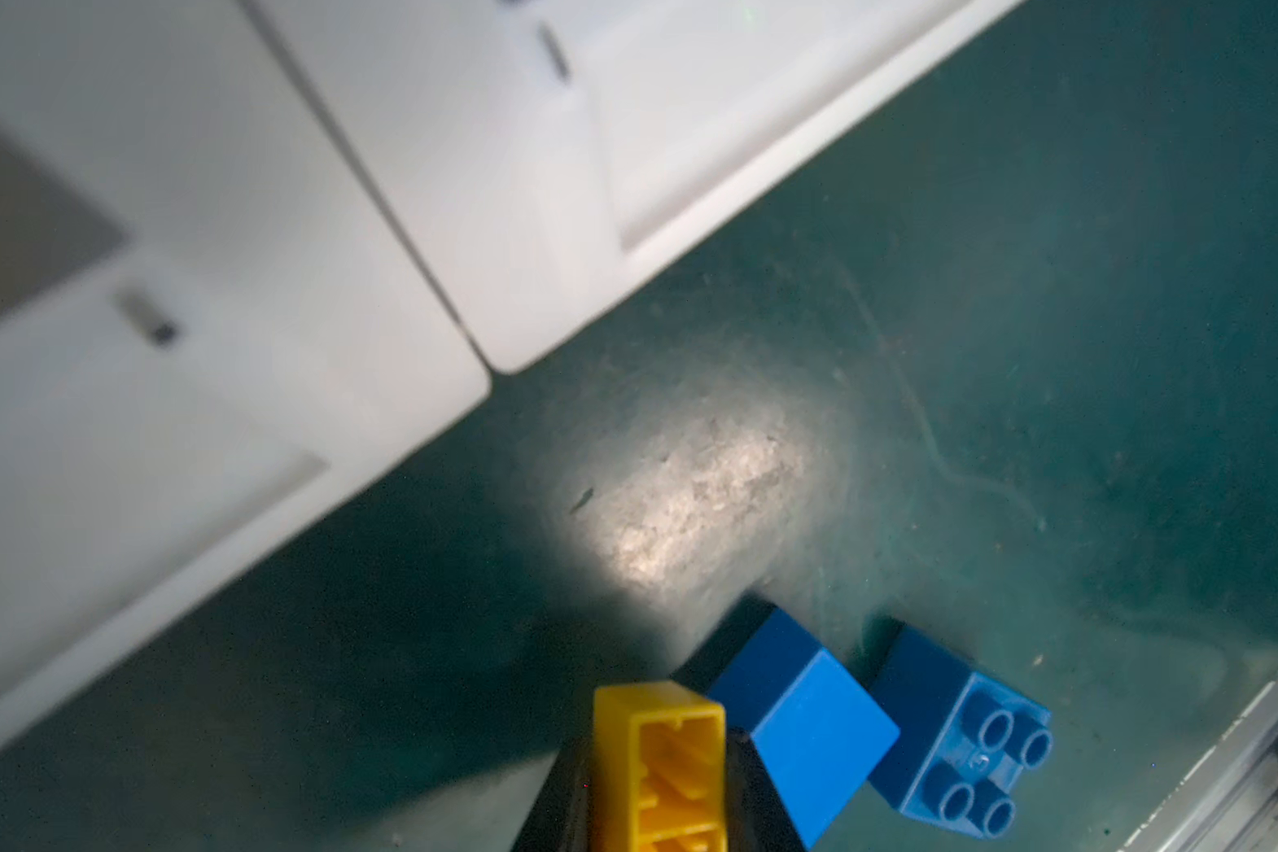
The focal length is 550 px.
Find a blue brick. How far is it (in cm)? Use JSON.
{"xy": [788, 691], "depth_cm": 10.3}
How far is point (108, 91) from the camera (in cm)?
6.1
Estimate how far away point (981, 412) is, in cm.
12.4
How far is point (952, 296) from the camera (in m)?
0.115
